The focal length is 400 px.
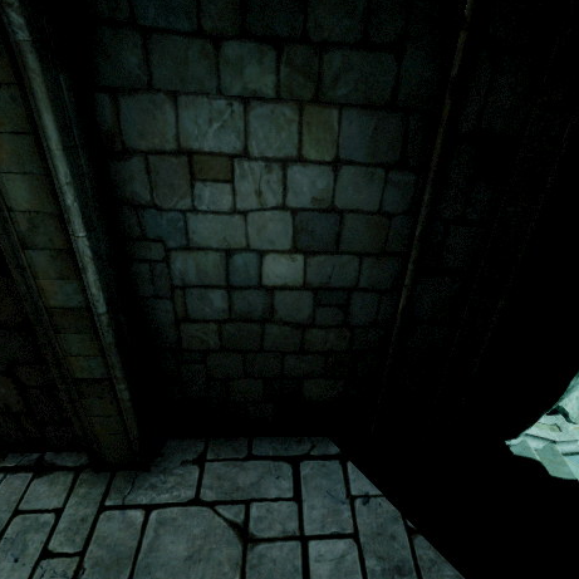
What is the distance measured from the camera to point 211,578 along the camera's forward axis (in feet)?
9.86

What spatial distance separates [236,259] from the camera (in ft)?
10.4

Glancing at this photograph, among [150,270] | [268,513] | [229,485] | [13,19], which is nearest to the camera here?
[13,19]

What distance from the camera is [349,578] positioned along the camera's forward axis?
300 cm

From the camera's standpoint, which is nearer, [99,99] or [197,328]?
[99,99]

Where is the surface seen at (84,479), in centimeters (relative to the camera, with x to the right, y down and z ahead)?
(-191, 178, 376)

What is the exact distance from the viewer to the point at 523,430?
20.4ft

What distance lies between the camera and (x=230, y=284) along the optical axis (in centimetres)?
325

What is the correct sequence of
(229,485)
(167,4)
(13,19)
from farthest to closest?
(229,485)
(167,4)
(13,19)

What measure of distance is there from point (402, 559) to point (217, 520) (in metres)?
1.62

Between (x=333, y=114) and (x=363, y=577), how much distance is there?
11.3ft

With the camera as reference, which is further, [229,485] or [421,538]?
[229,485]

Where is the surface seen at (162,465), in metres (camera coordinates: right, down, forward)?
(-1.24, 1.73, 3.88)

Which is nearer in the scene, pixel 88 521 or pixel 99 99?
pixel 99 99

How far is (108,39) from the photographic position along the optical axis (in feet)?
8.13

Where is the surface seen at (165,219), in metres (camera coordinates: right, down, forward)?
(-0.88, -0.49, 2.99)

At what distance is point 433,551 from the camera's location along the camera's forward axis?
3162mm

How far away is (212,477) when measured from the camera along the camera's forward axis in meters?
3.78

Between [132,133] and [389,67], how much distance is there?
5.40ft

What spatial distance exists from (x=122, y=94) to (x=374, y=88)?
1538 mm

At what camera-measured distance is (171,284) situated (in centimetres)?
325

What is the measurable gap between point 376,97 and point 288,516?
3399 mm

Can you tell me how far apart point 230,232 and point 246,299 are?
0.58m
